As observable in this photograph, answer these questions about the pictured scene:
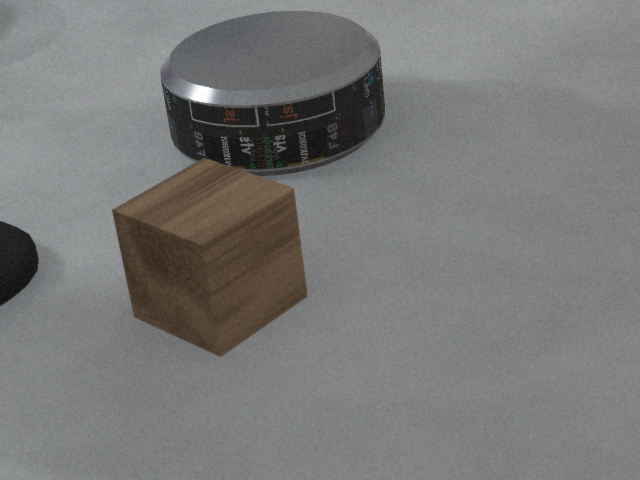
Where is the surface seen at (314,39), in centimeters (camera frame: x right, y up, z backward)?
(-0.2, 7.7, -52.7)

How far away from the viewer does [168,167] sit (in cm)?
52.3

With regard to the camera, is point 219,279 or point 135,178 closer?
point 219,279

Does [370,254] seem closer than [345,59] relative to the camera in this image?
Yes

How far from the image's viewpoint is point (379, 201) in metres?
0.483

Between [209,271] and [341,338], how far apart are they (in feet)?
0.153

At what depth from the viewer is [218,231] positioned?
0.396 metres

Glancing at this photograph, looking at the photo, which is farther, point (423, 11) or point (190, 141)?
point (423, 11)

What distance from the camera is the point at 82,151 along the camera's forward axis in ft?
1.782

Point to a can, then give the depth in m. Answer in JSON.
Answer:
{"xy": [274, 91], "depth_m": 0.491}

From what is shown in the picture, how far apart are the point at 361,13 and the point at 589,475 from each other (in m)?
0.340

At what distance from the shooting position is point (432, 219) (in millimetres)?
469

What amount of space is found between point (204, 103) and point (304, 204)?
53 mm

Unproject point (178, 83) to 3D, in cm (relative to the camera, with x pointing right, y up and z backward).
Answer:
(-5.3, 5.8, -50.7)

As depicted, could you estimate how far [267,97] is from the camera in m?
0.490

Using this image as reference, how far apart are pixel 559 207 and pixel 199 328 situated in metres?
0.136

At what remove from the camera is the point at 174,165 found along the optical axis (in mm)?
524

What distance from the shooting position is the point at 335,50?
515 mm
